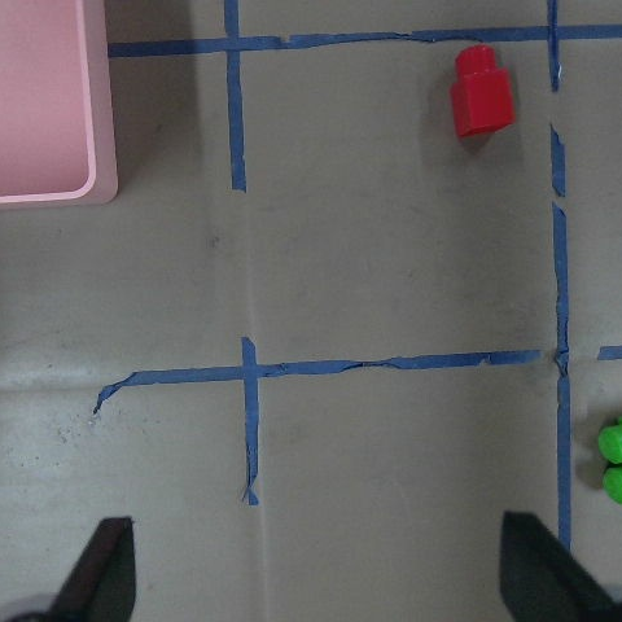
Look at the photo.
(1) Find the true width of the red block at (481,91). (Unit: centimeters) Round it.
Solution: about 4 cm
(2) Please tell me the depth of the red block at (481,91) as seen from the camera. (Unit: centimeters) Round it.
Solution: about 41 cm
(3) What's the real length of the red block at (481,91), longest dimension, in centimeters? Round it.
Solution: about 6 cm
